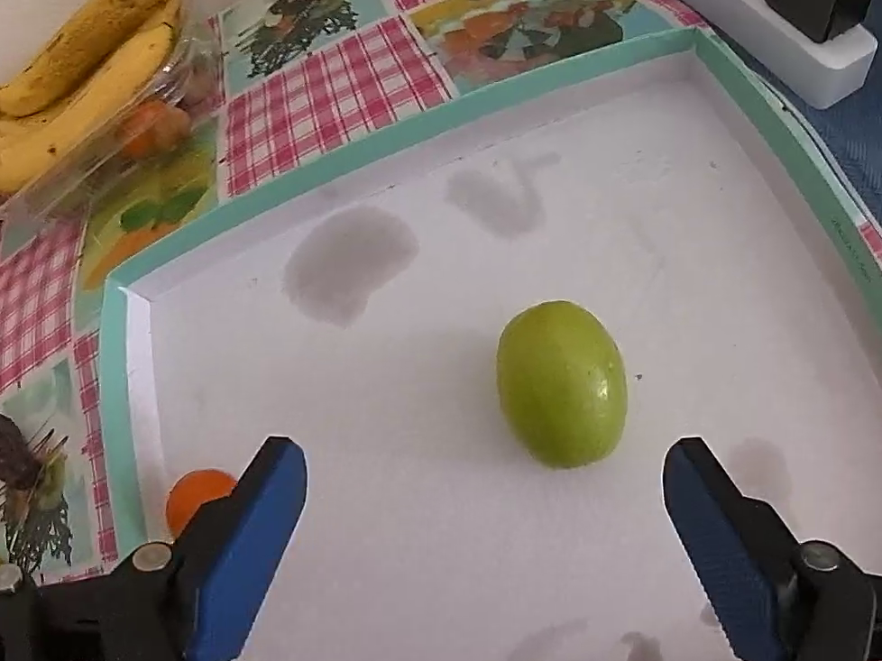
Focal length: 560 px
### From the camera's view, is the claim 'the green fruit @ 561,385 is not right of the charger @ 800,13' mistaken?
No.

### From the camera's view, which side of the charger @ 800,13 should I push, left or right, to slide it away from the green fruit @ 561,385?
Left.

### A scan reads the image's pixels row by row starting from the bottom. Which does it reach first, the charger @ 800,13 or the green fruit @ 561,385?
The green fruit.

